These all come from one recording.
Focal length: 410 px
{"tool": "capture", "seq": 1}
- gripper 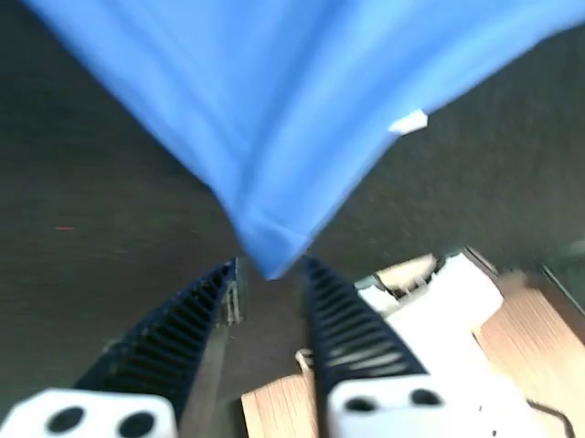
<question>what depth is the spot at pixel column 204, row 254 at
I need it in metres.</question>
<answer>0.207</answer>
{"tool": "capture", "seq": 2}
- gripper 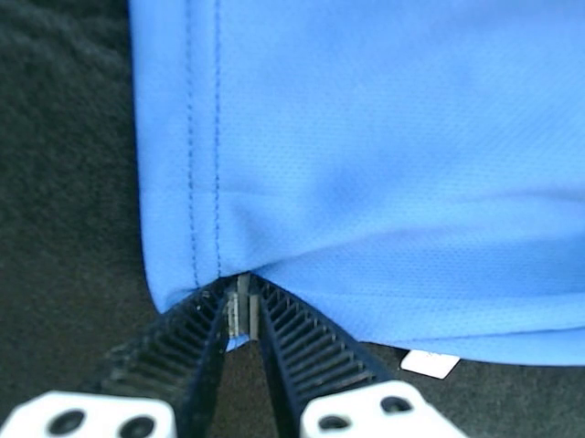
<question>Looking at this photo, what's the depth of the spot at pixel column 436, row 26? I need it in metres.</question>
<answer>0.110</answer>
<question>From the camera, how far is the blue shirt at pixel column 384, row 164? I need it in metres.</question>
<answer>0.120</answer>
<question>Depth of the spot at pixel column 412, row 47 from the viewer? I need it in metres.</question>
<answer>0.112</answer>
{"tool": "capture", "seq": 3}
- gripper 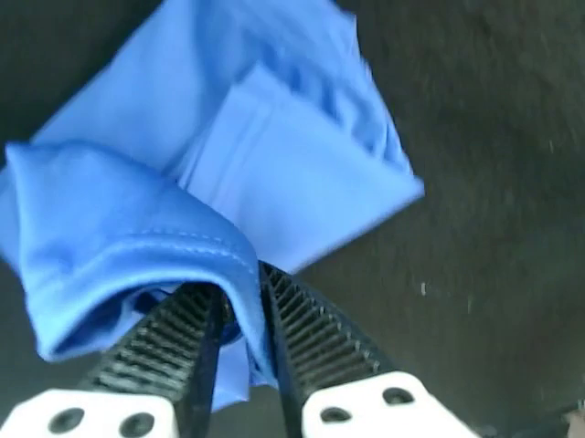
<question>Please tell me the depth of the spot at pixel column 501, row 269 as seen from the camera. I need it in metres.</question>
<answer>0.199</answer>
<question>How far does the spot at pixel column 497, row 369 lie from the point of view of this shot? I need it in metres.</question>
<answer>0.217</answer>
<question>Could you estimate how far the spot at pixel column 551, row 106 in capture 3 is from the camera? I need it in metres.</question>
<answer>0.175</answer>
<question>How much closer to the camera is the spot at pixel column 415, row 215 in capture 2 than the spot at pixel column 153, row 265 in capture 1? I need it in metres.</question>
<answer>0.079</answer>
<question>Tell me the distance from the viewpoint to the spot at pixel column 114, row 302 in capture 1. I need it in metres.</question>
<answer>0.215</answer>
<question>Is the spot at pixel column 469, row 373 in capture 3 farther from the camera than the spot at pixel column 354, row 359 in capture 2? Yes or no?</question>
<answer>Yes.</answer>
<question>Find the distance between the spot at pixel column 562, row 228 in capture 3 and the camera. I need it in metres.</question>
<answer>0.191</answer>
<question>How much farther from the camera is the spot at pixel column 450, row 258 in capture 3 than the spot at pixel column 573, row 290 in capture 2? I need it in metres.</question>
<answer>0.056</answer>
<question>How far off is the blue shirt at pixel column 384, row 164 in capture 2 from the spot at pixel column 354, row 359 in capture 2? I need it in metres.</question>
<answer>0.057</answer>
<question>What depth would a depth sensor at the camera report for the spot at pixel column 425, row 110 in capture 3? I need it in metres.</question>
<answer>0.178</answer>
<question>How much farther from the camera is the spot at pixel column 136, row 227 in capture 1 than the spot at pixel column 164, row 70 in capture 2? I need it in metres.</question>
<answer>0.077</answer>
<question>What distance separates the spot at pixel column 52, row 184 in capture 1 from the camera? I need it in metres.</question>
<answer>0.159</answer>
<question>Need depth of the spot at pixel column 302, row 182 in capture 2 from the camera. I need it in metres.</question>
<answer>0.119</answer>
